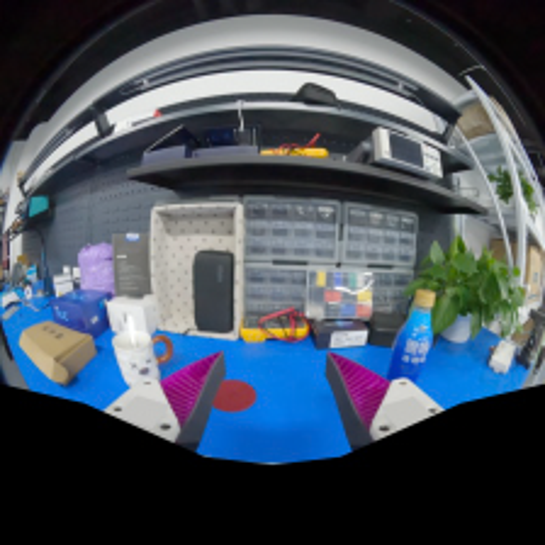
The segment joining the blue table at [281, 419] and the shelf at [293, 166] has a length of 508 mm.
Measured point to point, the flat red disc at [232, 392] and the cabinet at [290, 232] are 436 mm apart.
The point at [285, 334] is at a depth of 534 mm.
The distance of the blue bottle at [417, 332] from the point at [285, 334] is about 357 mm.
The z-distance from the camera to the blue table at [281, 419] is 279 mm.
